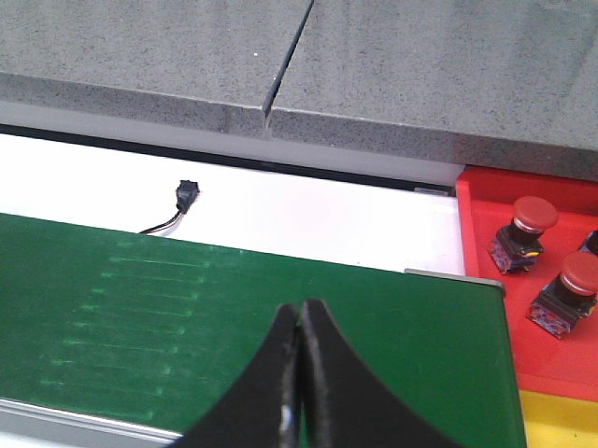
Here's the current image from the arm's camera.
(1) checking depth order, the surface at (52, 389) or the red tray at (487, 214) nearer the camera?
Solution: The surface at (52, 389) is closest.
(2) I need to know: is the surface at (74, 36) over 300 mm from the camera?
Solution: yep
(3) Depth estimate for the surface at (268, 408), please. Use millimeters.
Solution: I'd say 70 mm.
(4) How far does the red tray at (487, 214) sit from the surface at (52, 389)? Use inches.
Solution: About 17 in apart.
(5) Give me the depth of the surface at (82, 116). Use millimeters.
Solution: Around 552 mm.
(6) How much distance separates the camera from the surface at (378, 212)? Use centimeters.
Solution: Around 51 cm.
